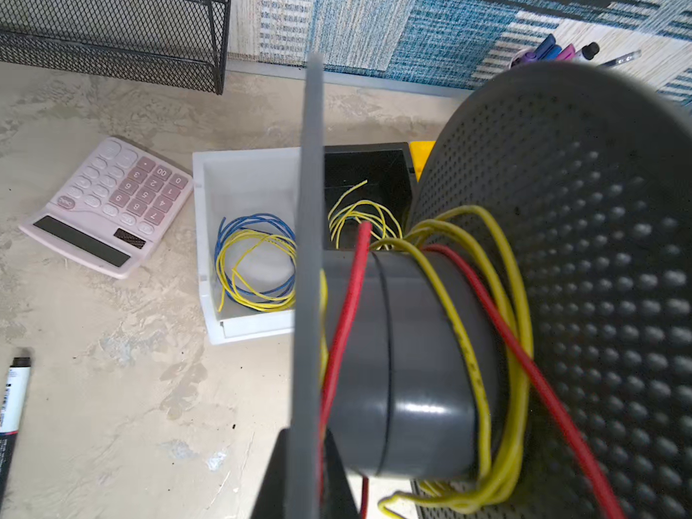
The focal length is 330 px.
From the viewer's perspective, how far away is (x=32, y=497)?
0.280 metres

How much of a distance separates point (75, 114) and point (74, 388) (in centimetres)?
30.9

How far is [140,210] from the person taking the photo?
0.349 metres

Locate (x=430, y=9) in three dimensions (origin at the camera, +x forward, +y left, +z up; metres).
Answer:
(0.451, -0.108, 0.307)

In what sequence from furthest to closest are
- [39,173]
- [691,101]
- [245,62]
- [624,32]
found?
[691,101], [624,32], [245,62], [39,173]

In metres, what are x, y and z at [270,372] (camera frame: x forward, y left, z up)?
(0.365, 0.087, -0.119)

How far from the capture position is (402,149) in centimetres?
39.1

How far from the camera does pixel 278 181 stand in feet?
1.243

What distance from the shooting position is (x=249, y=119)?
0.439 metres

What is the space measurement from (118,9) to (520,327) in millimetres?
521

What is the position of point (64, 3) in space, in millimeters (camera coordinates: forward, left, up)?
(358, 336, 286)

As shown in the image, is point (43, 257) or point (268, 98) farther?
point (268, 98)

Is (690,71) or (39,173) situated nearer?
(39,173)

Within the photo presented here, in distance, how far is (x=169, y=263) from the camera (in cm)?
36.5

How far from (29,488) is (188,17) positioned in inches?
19.78

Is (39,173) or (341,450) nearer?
(341,450)

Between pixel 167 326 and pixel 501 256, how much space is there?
0.352 metres

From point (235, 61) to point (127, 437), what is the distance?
1.537 feet

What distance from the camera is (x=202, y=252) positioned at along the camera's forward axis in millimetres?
304

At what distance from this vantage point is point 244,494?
1.081ft

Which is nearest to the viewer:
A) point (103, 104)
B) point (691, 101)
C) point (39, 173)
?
point (39, 173)

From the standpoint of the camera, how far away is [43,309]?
0.319 meters

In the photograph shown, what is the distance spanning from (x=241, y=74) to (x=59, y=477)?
19.26 inches
